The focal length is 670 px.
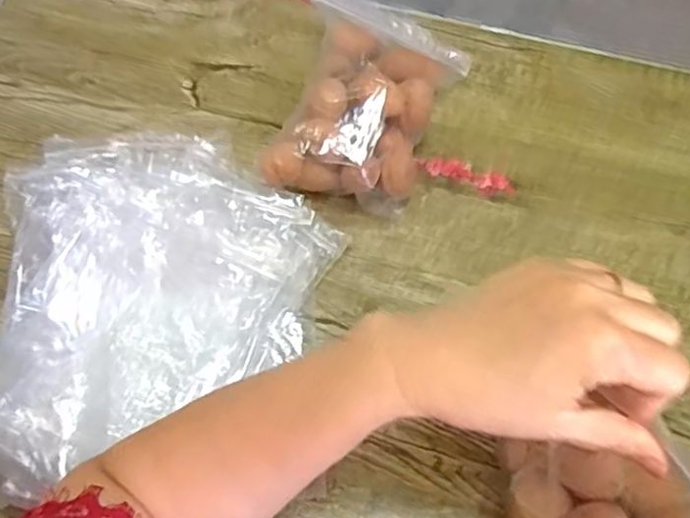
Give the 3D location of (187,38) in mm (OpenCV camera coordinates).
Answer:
(-147, -203, 607)

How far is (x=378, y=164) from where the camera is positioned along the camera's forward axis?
0.50 meters

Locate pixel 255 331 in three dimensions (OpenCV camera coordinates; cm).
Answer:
(-6.4, 5.1, 46.5)

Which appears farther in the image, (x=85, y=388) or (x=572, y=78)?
(x=572, y=78)

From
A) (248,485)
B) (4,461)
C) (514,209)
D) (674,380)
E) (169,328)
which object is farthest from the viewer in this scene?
(514,209)

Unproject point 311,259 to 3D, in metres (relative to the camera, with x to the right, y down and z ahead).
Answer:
(-0.026, 0.000, 0.492)

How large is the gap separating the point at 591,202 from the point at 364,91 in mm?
197

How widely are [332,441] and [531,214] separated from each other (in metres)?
0.27

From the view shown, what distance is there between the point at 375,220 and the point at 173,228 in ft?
0.52

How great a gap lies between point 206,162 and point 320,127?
9.3cm

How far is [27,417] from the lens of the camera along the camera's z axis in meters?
0.43

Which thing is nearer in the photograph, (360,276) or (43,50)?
(360,276)

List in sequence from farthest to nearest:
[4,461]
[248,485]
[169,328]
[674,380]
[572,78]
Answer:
1. [572,78]
2. [169,328]
3. [4,461]
4. [248,485]
5. [674,380]

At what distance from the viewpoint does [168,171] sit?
1.666 ft

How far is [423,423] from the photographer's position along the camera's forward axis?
45.8cm

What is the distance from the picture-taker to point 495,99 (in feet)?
1.91

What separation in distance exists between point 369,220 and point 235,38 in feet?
0.73

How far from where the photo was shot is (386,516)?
432 mm

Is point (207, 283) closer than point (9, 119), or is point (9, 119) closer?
point (207, 283)

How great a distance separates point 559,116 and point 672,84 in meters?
0.10

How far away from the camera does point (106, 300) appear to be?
475 millimetres

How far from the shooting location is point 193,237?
1.591 ft

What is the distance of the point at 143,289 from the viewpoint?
0.48 m
